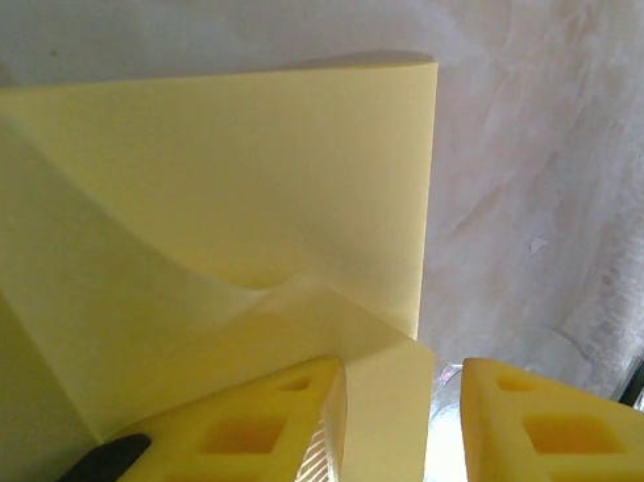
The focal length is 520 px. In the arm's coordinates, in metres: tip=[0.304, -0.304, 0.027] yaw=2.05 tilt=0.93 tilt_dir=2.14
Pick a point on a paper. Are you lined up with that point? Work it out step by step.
Paper: at (223, 177)
Where the gripper would land, going straight down: (359, 360)
Gap right in the picture ≈ -0.023 m
Gap up in the picture ≈ 0.043 m
Picture right, in the arm's axes = (cos(yaw), sin(yaw)) = (cos(2.05), sin(2.05)) = (-0.461, 0.887)
Picture up, in the arm's axes = (-sin(yaw), cos(yaw)) = (-0.887, -0.461)
Move = gap right * picture right + gap up * picture up = -0.023 * (-0.461, 0.887) + 0.043 * (-0.887, -0.461) = (-0.028, -0.040) m
New position = tip + move = (0.304, -0.304) + (-0.028, -0.040) = (0.276, -0.344) m
Length of the move = sqrt((-0.028)^2 + (-0.040)^2) = 0.049 m
Lined up (within 0.02 m)? 0.049 >= 0.02, so no
